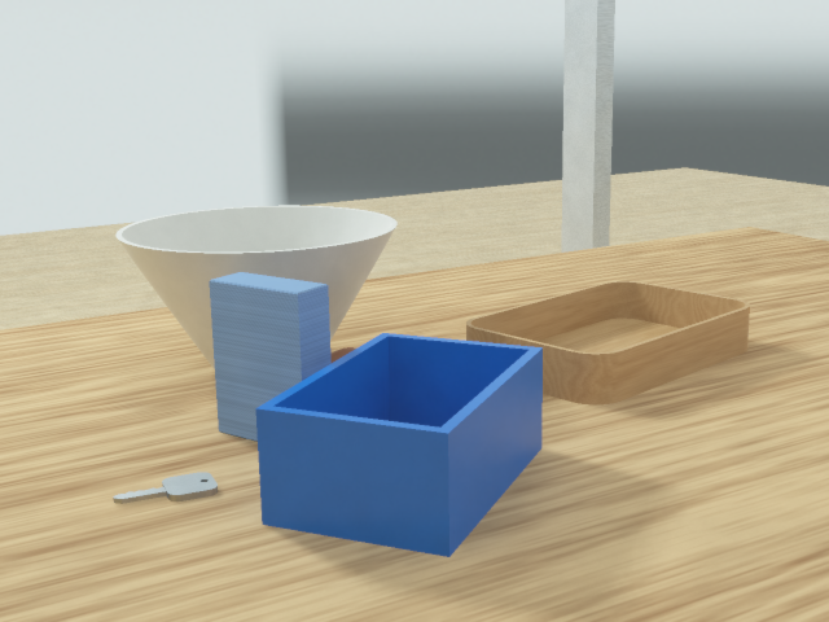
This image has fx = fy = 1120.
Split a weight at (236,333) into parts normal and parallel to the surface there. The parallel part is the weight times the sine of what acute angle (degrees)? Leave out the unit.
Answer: 90
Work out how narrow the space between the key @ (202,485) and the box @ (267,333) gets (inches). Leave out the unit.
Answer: 2.0
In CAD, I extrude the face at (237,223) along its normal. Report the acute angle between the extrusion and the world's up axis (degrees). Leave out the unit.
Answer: 60
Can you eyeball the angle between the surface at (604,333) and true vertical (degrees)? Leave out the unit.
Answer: 90
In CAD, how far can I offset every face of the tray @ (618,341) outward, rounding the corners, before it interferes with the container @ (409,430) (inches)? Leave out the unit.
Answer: 3.0
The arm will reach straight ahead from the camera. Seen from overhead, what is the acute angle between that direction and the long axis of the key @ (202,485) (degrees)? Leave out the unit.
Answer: 67
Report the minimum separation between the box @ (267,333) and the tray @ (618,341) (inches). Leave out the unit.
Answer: 5.4
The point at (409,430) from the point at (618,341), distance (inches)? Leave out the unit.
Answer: 13.5
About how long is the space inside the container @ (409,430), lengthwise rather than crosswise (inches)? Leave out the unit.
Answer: 4.8
